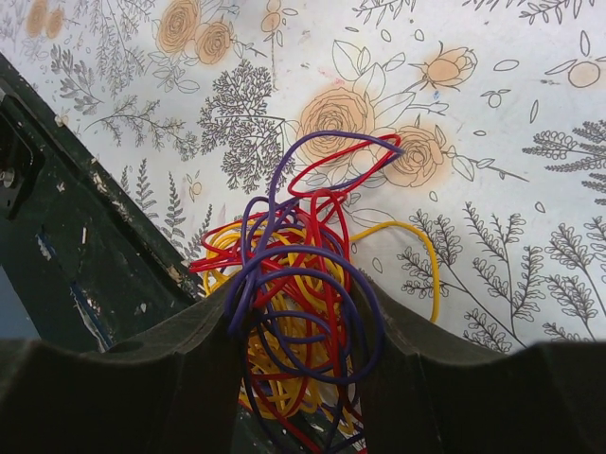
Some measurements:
Give the range difference of the spot at <0, 325> relative to the spot at <232, 297>. [m] Round it.
=> 0.22 meters
Is it the case that the spot at <20, 118> is closer to the camera than the spot at <415, 124>?
=> No
depth of the spot at <466, 175>
[m] Round it.
=> 0.15 meters
When you look at this picture and think about how far things are from the camera, which would you say is nearer, the spot at <589, 61> or the spot at <195, 320>?
=> The spot at <195, 320>
Length of the straight line joining the spot at <232, 297> and the spot at <415, 124>? [m] Round it.
=> 0.11 meters
How far from the spot at <589, 61> is the spot at <466, 175>? [m] Round it.
=> 0.05 meters
